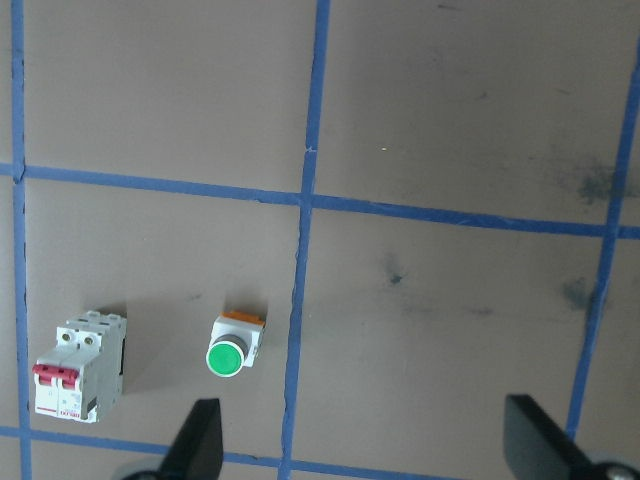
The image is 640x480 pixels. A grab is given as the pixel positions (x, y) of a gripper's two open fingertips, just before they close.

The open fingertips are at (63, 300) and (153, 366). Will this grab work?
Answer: No

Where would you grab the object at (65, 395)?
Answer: [[36, 340], [125, 403]]

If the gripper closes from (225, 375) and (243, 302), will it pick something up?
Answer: Yes

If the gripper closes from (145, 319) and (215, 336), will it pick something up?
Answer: No

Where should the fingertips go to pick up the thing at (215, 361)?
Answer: [[201, 332], [272, 347]]

